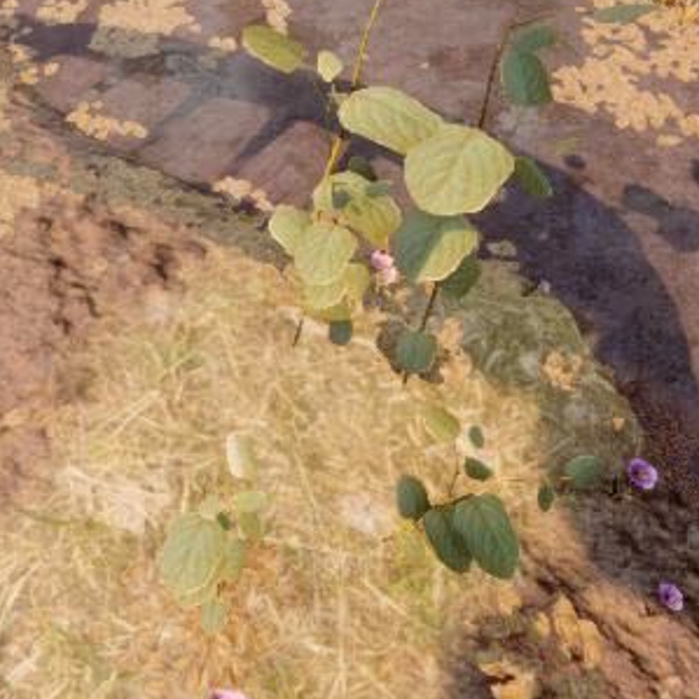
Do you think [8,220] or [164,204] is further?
[164,204]

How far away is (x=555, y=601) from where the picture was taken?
471cm

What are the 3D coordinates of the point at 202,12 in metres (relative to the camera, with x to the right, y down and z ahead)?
(-1.74, -3.97, 8.15)

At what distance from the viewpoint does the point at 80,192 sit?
19.1ft

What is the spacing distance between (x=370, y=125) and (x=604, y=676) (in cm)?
318

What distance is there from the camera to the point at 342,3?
332 inches

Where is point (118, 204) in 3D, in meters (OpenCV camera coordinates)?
(-1.89, -1.18, 5.83)

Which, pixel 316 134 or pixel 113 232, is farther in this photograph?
pixel 316 134

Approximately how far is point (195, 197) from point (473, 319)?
2575 mm

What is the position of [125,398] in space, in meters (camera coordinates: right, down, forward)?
(-1.45, 0.29, 4.85)

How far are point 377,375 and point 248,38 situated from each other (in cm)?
264

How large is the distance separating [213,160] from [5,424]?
319 cm

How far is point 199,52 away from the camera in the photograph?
7696 millimetres

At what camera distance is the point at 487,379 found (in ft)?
18.1

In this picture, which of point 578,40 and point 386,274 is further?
point 578,40

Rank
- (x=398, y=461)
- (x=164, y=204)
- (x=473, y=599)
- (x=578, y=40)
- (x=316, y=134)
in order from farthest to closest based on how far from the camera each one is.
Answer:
(x=578, y=40)
(x=316, y=134)
(x=164, y=204)
(x=398, y=461)
(x=473, y=599)

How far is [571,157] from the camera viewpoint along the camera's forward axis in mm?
7103

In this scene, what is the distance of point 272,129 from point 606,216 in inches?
124

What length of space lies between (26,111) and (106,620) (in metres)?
4.74

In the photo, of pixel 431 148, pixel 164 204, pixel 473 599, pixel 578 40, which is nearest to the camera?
pixel 431 148

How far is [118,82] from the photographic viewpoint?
7.31 meters

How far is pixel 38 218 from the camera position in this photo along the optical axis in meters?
5.59

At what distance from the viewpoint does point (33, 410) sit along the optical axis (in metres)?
4.71
